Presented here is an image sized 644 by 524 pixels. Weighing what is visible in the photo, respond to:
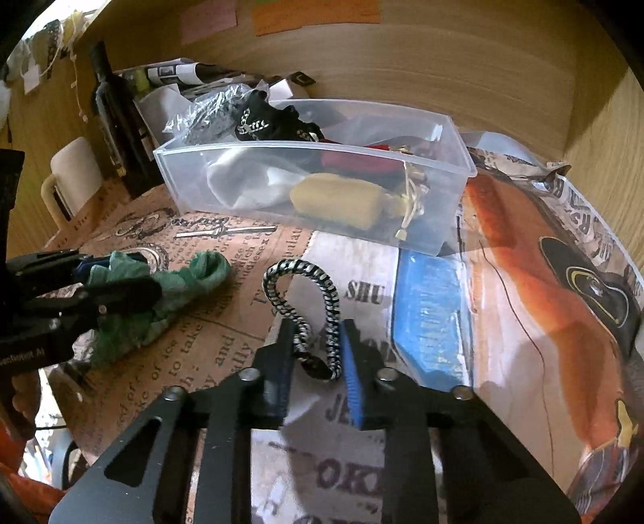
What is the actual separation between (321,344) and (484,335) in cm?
9.3

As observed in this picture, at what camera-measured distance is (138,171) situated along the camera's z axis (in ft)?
0.944

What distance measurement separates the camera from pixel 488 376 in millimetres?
94

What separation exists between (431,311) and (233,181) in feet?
0.563

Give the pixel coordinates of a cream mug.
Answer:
(68, 177)

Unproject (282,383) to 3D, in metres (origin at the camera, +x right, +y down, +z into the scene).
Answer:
(-0.011, 0.039, 0.075)

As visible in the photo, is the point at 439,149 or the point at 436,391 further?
the point at 439,149

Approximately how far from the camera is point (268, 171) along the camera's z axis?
166 mm

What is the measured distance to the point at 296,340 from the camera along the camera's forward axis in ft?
0.367

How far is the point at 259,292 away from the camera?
151 millimetres

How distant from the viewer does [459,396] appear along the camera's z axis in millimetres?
63

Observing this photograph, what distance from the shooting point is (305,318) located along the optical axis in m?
0.137

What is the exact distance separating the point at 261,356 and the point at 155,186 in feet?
1.167

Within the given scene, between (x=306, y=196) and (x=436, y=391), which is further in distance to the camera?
(x=306, y=196)

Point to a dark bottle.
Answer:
[116, 121]

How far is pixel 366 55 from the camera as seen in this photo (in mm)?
262

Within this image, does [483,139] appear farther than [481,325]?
Yes

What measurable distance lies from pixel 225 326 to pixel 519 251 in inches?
9.26

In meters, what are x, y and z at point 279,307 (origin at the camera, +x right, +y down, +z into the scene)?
(-0.019, 0.021, 0.128)
